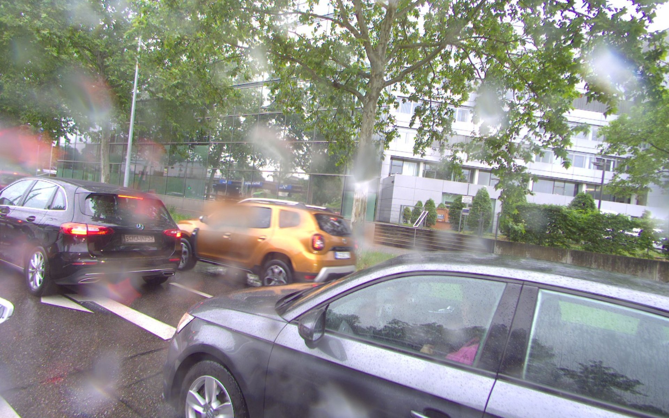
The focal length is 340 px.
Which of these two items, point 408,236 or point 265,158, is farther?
point 265,158

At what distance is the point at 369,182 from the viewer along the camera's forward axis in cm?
991

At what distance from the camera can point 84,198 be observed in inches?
179

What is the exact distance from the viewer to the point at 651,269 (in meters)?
13.3

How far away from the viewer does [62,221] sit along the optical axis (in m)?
4.32

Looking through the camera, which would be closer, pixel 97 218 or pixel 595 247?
pixel 97 218

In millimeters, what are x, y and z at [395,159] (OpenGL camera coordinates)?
(7735, 7395, -44941)

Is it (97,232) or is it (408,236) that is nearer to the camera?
(97,232)

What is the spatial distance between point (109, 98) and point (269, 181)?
395 inches

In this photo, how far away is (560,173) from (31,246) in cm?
5305

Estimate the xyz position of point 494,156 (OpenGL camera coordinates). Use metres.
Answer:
(4.11, 1.53, -8.89)

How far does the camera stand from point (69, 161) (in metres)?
39.6

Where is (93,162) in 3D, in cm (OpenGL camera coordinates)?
(-2615, 578, -3707)

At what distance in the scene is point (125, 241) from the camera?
183 inches

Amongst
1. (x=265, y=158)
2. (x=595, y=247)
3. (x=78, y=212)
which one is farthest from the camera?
(x=265, y=158)

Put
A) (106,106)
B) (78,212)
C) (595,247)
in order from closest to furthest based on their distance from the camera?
1. (78,212)
2. (595,247)
3. (106,106)

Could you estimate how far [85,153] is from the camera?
3816 centimetres

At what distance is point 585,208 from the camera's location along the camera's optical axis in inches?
673

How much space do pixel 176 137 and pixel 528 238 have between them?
1819 centimetres

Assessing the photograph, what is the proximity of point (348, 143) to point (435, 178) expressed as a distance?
3570 centimetres

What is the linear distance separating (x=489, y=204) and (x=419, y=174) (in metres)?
25.1

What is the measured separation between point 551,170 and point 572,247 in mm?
35778

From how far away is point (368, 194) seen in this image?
9946 millimetres
